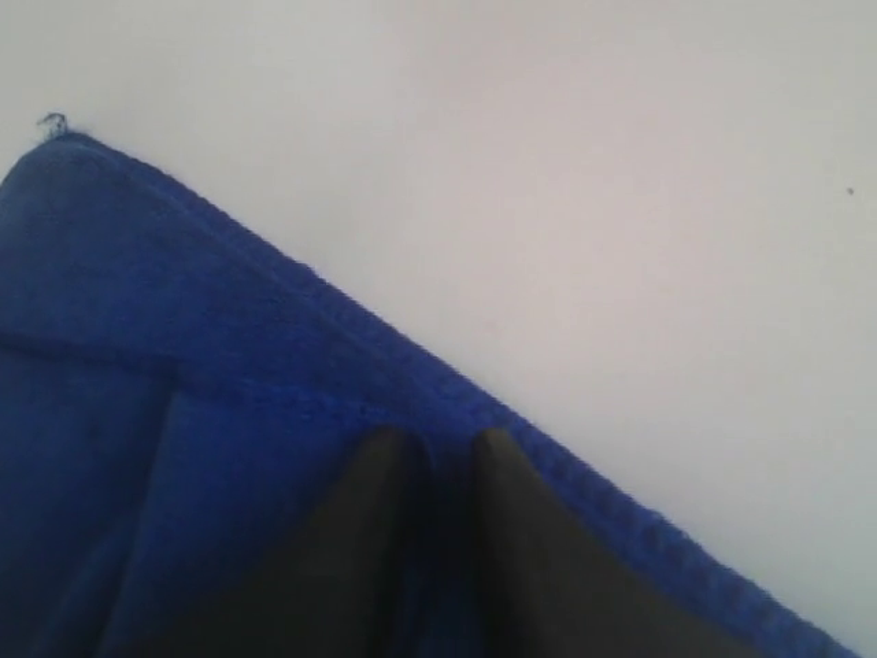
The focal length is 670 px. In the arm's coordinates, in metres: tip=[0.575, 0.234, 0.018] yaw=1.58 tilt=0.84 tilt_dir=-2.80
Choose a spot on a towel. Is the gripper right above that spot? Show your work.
Towel: pixel (166, 315)
Where the gripper would land: (442, 484)
Gap right in the picture ≈ -0.072 m
Gap up in the picture ≈ 0.044 m
Picture right, in the arm's axes = (cos(yaw), sin(yaw)) = (cos(1.58), sin(1.58)) = (-0.009, 1.000)
Picture up, in the arm's axes = (-sin(yaw), cos(yaw)) = (-1.000, -0.009)
Move = gap right × picture right + gap up × picture up = -0.072 × (-0.009, 1.000) + 0.044 × (-1.000, -0.009) = (-0.043, -0.072) m
New position = tip + move = (0.575, 0.234) + (-0.043, -0.072) = (0.532, 0.162) m
Length of the move = √((-0.043)² + (-0.072)²) = 0.084 m
Lined up (within 0.02 m)? 0.084 ≥ 0.02, so no
